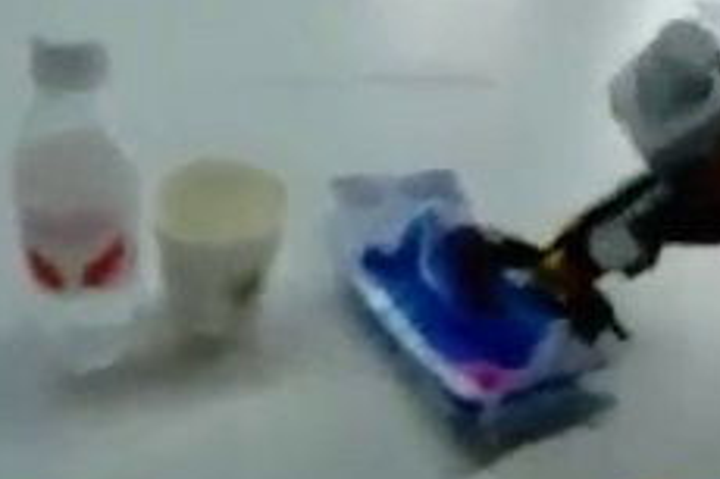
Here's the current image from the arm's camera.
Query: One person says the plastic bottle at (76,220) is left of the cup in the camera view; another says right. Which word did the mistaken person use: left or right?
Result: Right.
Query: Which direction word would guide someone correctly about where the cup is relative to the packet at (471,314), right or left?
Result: Left.
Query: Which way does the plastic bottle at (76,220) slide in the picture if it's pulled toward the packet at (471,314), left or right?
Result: Right.
